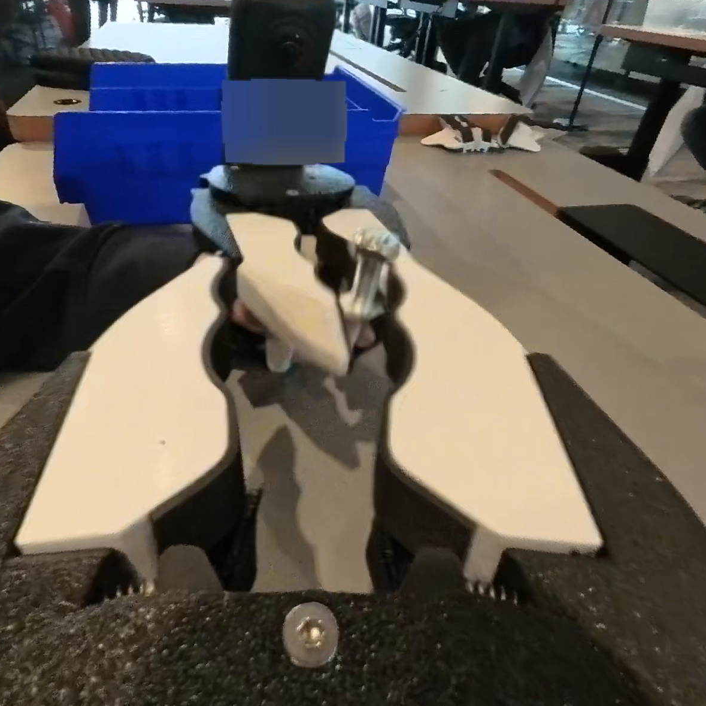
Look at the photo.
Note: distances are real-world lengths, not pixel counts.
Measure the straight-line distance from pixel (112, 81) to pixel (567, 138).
356.7 cm
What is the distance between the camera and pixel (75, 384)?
8.1 cm
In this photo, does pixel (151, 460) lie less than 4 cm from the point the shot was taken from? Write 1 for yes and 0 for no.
0
